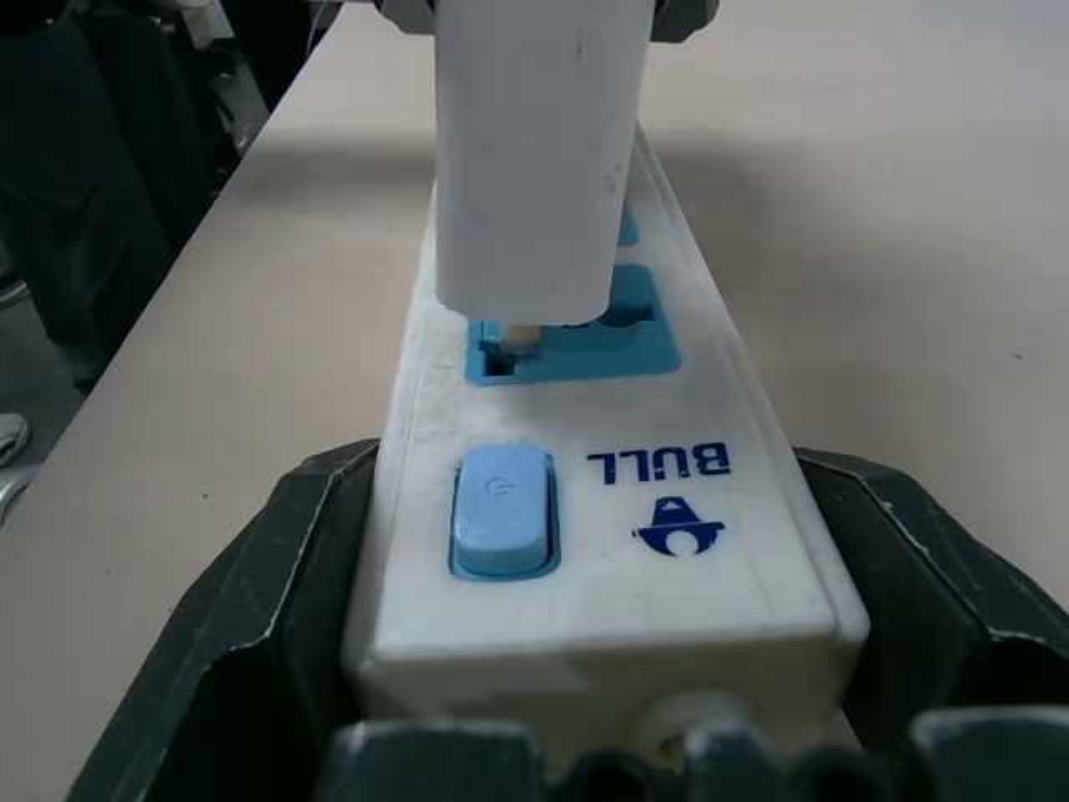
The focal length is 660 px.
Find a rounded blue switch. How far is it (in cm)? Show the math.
Pixel: (503, 485)
Edge pixels: (455, 511), (548, 511)
Size in pixels = 548 - 455 = 93 px
Actual size ≈ 1.1 cm
Depth = focal length × actual size / size in pixels = 660 × 1.1 / 93 = 7.8 cm
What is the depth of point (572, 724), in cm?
7.0
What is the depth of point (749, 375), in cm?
8.9
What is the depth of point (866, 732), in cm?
6.8
